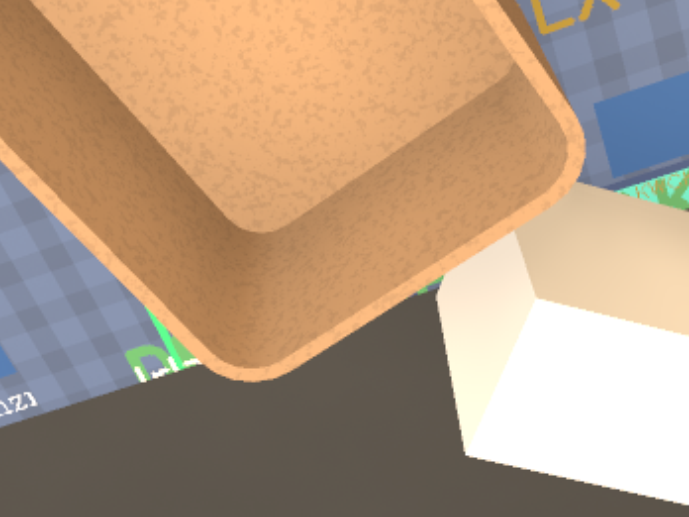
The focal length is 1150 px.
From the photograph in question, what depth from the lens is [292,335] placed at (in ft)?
0.786

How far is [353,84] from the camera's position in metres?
0.267

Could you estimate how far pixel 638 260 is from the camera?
25.5cm

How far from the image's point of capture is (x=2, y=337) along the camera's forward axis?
0.302 meters

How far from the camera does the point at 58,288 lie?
29.5 centimetres

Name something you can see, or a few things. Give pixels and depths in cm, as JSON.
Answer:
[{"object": "bin", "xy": [220, 50], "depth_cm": 26.2}, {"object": "block", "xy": [640, 355], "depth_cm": 23.3}]

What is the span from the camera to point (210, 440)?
322 millimetres

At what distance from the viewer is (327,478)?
33.0cm

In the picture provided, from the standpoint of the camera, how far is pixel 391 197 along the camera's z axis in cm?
25.9
